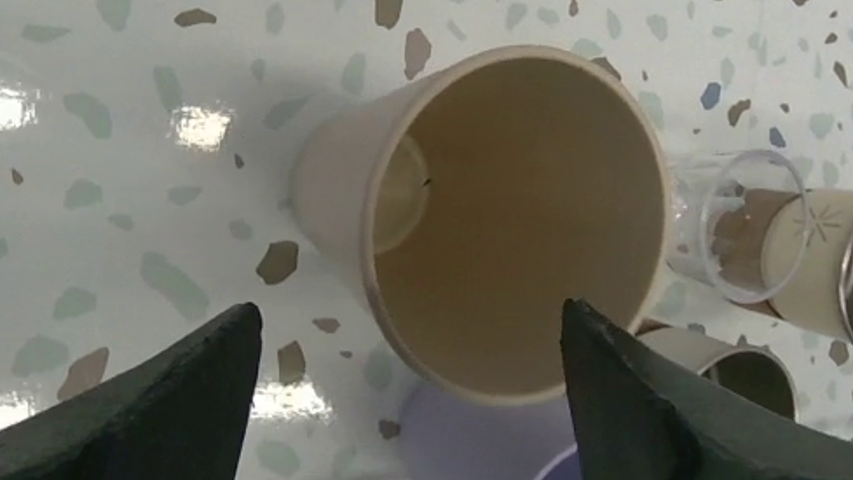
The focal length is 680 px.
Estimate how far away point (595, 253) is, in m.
0.20
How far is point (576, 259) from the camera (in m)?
0.20
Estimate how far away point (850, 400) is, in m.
0.43
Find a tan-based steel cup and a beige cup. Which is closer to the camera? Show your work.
Tan-based steel cup: at (747, 369), depth ~ 28.8 cm
Beige cup: at (492, 192), depth ~ 24.6 cm
Depths: 24.6 < 28.8
Closer to the camera: beige cup
